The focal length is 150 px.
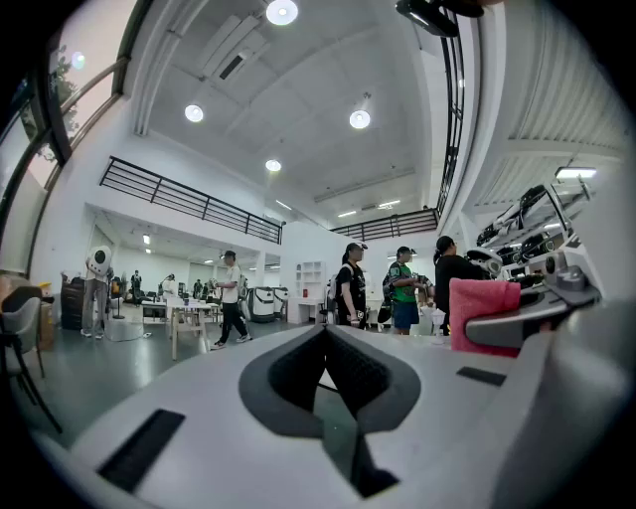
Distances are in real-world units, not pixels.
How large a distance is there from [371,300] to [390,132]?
4.72 meters

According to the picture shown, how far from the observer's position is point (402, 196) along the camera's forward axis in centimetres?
587.0

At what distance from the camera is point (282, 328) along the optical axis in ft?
11.43

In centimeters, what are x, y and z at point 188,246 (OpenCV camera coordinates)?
(-415.2, -19.8, 378.4)

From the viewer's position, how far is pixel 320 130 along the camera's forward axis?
11.671 feet

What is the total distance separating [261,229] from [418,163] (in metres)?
6.33

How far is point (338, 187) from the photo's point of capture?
6.30 m

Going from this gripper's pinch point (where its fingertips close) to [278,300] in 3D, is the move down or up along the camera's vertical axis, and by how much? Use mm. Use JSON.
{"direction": "down", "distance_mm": 1478}

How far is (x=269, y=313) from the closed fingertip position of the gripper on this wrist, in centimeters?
470.1

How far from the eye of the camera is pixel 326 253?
4.73m

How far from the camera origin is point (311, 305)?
14.501 ft

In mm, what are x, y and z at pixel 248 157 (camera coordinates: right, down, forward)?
(-2443, -3202, 4282)

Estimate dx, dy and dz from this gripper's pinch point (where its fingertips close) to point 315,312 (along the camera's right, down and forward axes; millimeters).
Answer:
(-174, 1637, 3918)

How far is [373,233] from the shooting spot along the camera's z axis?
5554mm

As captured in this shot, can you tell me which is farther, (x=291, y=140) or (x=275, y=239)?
(x=275, y=239)

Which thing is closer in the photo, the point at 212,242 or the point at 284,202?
the point at 212,242

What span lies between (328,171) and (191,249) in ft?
18.16

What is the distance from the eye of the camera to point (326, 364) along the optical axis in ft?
0.32

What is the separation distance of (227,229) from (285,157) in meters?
3.05

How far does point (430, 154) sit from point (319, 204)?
519.4 cm

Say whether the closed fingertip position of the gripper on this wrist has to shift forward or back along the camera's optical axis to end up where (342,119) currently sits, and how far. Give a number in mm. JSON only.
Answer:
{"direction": "forward", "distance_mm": 3079}

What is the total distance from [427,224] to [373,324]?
3.92m

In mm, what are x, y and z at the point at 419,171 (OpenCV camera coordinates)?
(3875, -3196, 4878)

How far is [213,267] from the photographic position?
203.08 inches
